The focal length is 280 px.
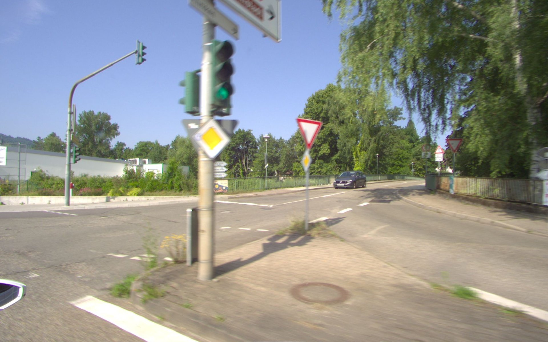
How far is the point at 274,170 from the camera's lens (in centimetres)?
5890

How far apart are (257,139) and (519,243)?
6161 cm

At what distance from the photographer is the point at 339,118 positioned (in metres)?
44.0

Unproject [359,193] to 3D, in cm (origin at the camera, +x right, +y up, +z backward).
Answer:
(592, -116, -1939)

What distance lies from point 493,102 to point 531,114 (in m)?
1.24

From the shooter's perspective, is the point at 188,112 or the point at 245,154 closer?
the point at 188,112

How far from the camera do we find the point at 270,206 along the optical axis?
514 inches

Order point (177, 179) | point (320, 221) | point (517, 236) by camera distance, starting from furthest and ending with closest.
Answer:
point (177, 179)
point (320, 221)
point (517, 236)

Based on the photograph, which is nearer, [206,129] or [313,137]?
[206,129]

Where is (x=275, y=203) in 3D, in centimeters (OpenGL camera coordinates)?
(5, -133, -1400)

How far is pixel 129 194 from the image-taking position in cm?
1747

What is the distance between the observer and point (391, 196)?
56.8 feet

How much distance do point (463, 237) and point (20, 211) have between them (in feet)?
58.2

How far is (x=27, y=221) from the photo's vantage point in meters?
10.3

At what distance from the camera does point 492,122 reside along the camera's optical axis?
10.9 meters

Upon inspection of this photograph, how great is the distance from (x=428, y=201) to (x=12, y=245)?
14968mm

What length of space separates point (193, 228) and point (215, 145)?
5039 millimetres

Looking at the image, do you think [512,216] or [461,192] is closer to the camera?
[512,216]

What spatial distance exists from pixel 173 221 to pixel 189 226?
1.38 metres

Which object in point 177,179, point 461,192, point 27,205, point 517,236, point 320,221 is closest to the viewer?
point 517,236

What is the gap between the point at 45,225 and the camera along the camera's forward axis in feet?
30.6

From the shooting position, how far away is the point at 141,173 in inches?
1348

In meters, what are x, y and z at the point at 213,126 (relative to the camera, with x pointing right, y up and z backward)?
(-0.84, 0.66, -3.87)
